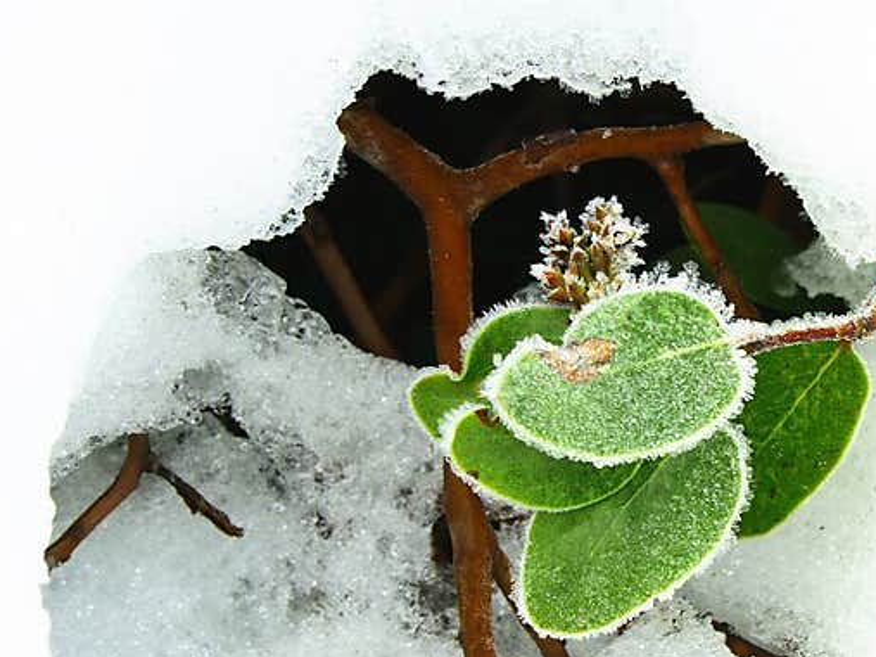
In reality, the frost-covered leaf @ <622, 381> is 2.2 centimeters wide.
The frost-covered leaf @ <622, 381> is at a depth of 32.8 centimeters.
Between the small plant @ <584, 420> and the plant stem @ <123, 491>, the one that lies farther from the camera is the plant stem.
